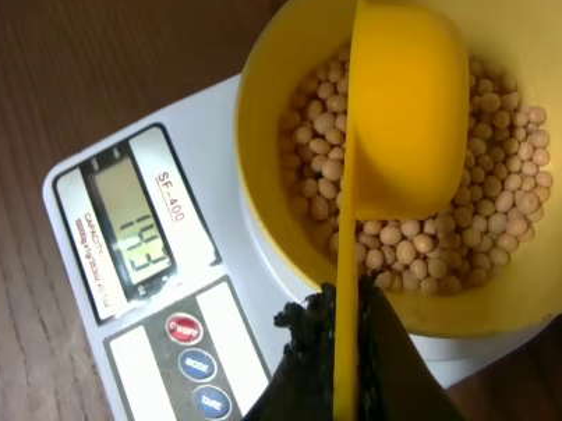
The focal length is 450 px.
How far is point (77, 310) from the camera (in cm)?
19.4
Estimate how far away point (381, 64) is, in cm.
11.1
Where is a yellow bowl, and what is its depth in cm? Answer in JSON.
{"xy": [529, 24], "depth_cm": 14.9}
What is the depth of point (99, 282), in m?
0.18
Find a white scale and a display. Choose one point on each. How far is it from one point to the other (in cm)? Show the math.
White scale: at (181, 279), depth: about 17.8 cm
Display: at (138, 246), depth: about 18.3 cm
Offset across the image: about 2.3 cm
Depth offset = 18.3 - 17.8 = 0.5 cm
Total distance = sqrt(offset across the image^2 + depth offset^2) = sqrt(2.3^2 + 0.5^2) = 2.4 cm
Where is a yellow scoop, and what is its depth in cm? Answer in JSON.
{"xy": [409, 81], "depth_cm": 11.1}
